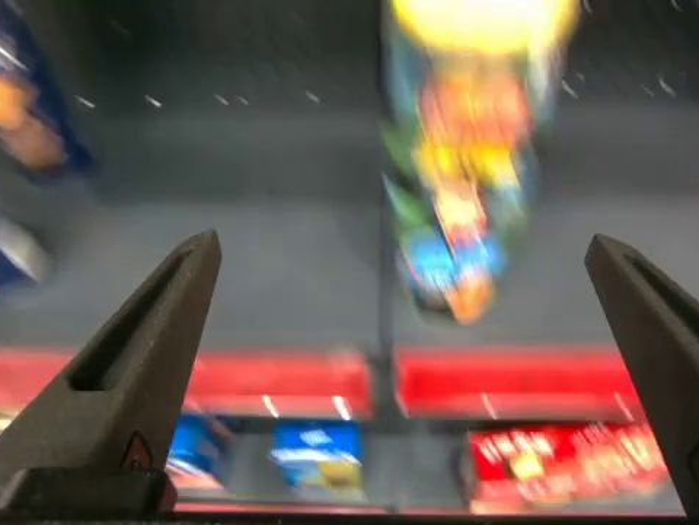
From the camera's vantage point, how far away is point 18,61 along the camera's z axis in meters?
0.376

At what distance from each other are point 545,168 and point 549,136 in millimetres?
43

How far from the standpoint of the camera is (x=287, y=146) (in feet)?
1.450

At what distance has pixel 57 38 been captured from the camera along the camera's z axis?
0.488 m

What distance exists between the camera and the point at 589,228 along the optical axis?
346mm

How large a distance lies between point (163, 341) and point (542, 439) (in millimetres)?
537

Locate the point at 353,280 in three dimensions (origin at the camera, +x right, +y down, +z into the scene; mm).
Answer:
(3, 13, 341)

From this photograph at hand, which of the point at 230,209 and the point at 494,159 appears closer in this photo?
the point at 494,159

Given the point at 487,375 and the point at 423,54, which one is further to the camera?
the point at 487,375

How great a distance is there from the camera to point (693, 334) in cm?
8.5

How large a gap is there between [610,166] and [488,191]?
0.190 m

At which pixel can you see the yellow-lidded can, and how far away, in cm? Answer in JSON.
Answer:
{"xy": [471, 162], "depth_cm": 25.4}

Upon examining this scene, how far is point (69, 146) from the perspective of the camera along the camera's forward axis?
0.439 metres

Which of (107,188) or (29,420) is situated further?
(107,188)

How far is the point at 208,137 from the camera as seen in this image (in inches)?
18.21

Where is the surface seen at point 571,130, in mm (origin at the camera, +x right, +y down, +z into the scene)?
(199, -118, 414)

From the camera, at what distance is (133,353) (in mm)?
85

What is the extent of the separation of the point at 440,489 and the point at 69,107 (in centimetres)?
61.7
